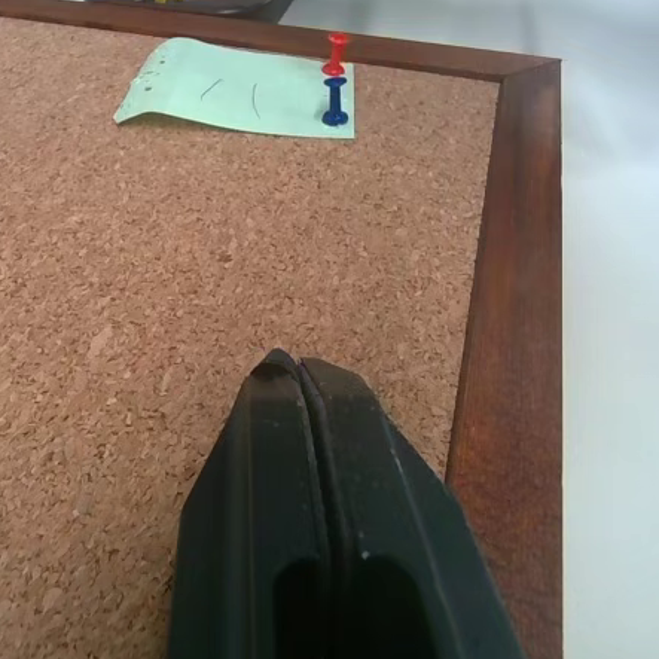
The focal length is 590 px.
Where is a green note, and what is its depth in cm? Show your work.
Pixel: (229, 88)
Edges: (134, 79), (353, 96)
Size in pixels = √((353 - 134)² + (96 - 79)²) = 220 px
Physical size ≈ 7.3 cm
Distance from the camera = focal length · physical size / size in pixels = 590 · 7.3 / 220 = 19.6 cm
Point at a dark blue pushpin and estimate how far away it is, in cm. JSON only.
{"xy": [332, 118], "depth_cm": 17.3}
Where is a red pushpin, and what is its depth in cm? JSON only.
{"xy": [332, 69], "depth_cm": 19.0}
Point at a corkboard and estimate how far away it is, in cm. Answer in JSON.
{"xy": [31, 293], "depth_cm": 12.7}
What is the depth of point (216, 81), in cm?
19.0
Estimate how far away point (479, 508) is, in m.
0.092
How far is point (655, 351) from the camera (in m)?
0.136
